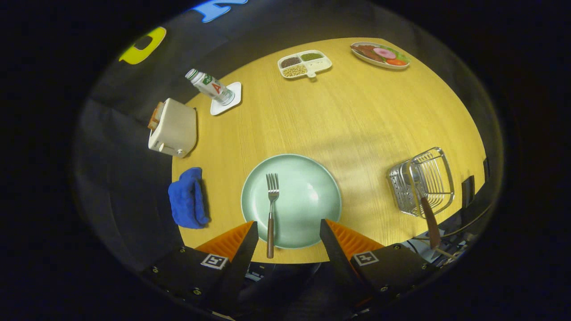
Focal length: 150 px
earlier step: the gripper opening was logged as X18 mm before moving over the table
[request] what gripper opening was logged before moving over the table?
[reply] it was logged as X18 mm.
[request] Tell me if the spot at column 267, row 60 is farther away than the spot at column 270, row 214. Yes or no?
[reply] yes
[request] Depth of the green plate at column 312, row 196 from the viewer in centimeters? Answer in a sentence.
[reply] I'd say 25.9 cm.
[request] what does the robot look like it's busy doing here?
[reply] setting or clearing a table
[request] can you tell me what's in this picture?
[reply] a fisheye view of a gripper over a wooden table with a fork on a pale green plate, a toaster, a blue cloth, a wire basket and a few other items around the edges.
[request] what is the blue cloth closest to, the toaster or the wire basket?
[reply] the toaster
